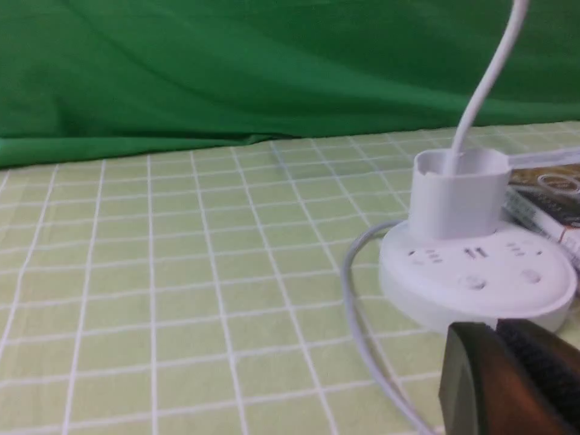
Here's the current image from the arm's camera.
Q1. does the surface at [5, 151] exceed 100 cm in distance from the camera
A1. No

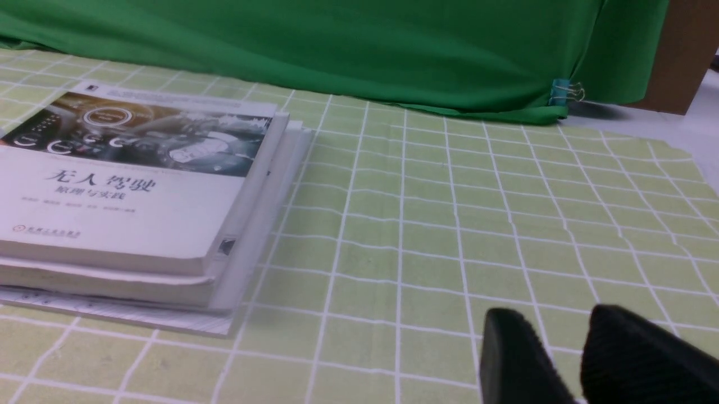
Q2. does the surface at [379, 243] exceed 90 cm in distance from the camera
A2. No

